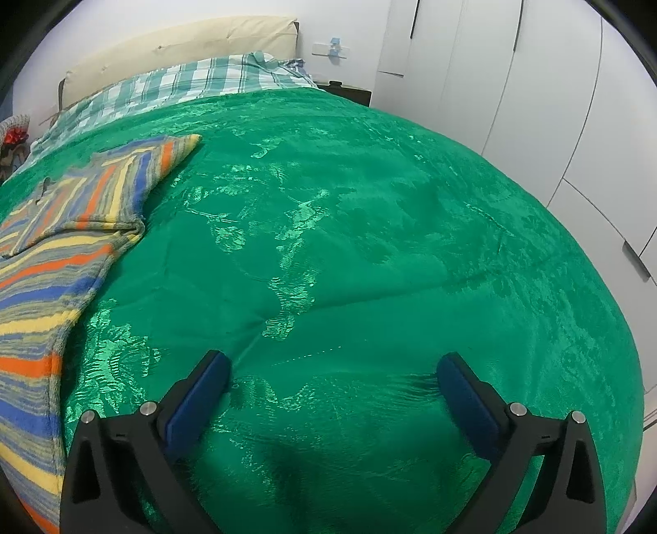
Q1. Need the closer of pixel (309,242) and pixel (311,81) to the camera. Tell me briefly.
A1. Pixel (309,242), by the look of it.

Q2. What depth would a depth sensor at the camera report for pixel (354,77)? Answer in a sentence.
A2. It's about 143.3cm away.

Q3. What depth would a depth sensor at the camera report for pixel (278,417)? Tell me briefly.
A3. 8.0cm from the camera.

